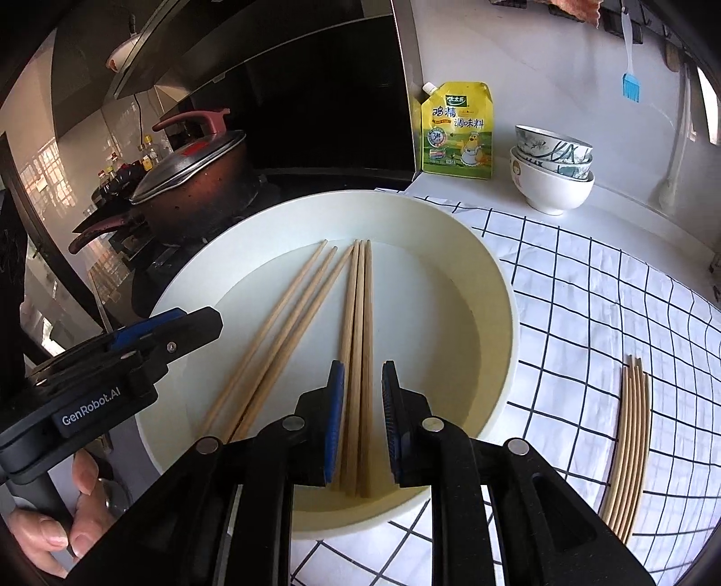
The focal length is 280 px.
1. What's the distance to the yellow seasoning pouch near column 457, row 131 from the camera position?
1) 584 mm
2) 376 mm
2
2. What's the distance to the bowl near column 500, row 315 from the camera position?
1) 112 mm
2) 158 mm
2
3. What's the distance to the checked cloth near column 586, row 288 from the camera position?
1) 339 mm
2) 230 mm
2
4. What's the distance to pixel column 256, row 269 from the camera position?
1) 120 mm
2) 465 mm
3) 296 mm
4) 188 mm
3
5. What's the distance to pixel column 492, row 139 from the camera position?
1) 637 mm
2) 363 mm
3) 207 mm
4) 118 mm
2
